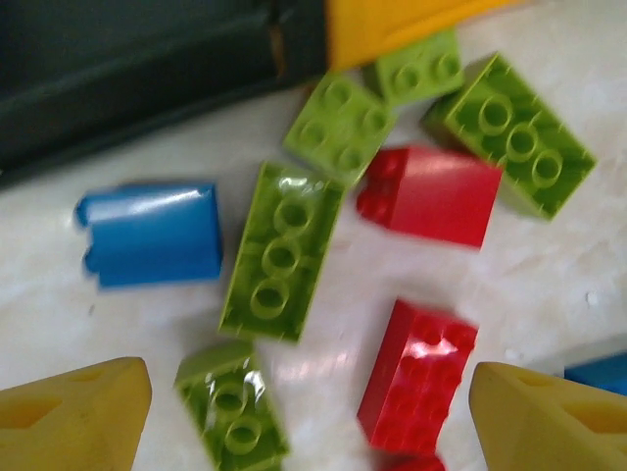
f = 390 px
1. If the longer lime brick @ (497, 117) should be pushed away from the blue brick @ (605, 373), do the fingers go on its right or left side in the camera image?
Right.
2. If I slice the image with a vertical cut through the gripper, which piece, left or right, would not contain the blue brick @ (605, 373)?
Left.
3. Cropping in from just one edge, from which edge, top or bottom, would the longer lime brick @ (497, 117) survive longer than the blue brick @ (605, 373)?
Bottom.
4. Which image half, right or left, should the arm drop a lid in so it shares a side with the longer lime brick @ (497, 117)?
Right.
